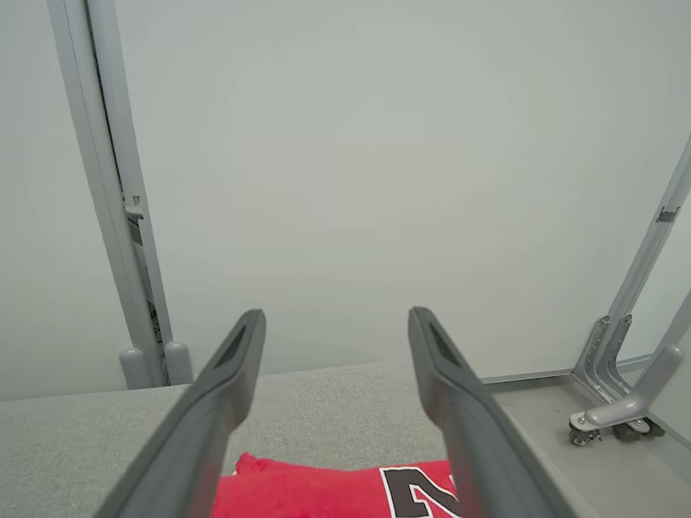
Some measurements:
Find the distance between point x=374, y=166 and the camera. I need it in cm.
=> Roughly 58.0 centimeters.
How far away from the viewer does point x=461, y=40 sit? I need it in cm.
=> 53.8 centimeters or so.
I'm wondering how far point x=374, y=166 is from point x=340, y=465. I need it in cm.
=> Somewhere around 43.9 centimeters.
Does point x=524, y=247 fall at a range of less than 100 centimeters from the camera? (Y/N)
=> Y
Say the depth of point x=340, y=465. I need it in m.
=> It's about 0.280 meters away.
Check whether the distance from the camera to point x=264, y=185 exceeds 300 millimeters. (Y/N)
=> Y
